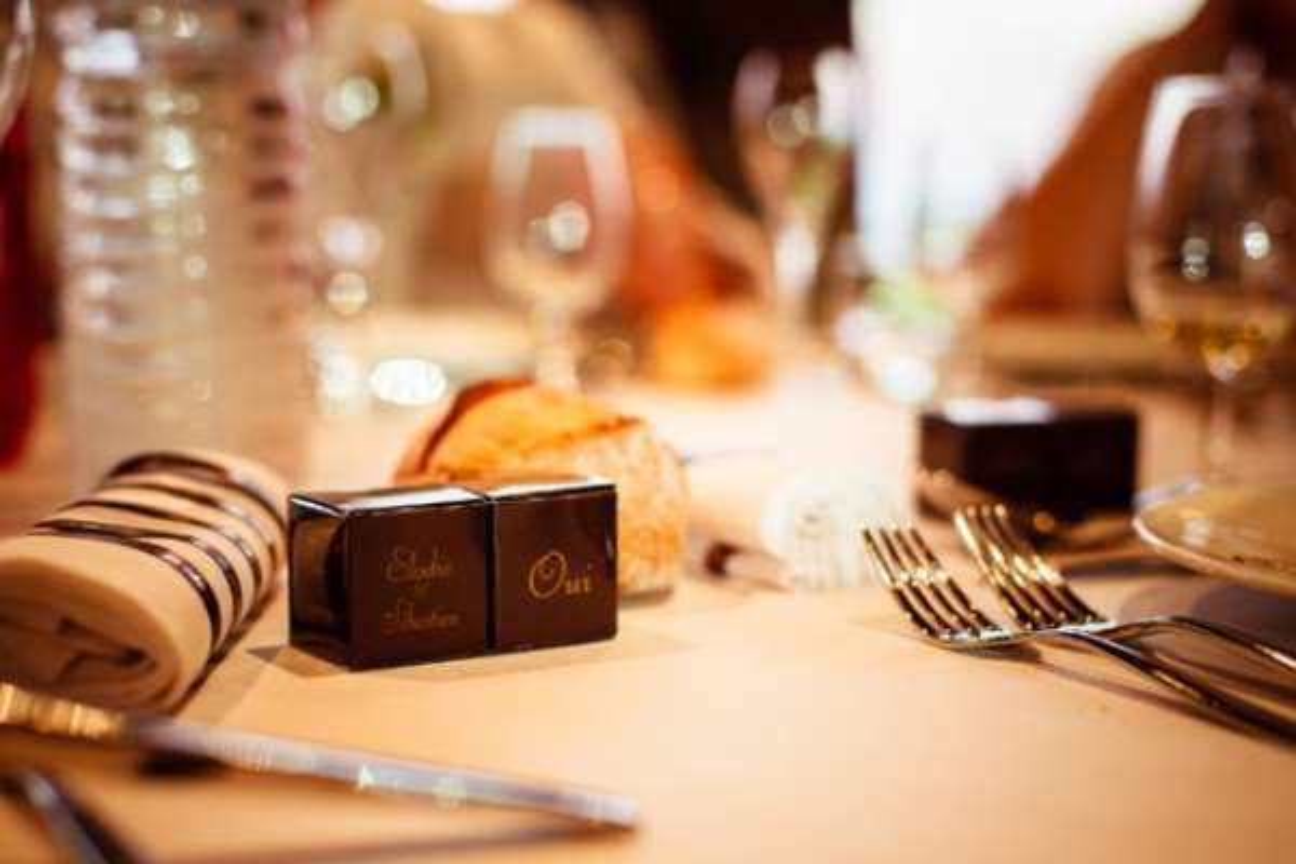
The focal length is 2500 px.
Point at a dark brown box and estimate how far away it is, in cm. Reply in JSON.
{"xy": [1035, 452], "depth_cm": 100.8}
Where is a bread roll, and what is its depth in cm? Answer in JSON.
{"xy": [564, 448], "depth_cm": 86.7}
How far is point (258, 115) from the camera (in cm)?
101.0
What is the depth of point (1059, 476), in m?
1.01
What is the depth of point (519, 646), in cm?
80.2
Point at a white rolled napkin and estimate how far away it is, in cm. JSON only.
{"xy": [785, 519], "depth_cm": 89.8}
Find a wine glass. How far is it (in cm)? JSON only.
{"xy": [795, 158], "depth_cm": 153.0}
